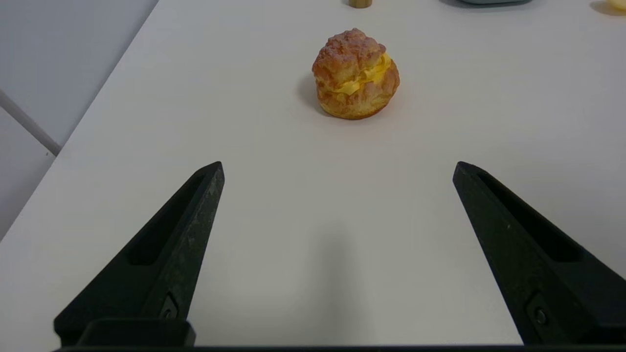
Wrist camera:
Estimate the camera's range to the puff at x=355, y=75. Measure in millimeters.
I'd say 262 millimeters.
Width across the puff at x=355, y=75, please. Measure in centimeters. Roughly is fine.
Maybe 7 centimeters.
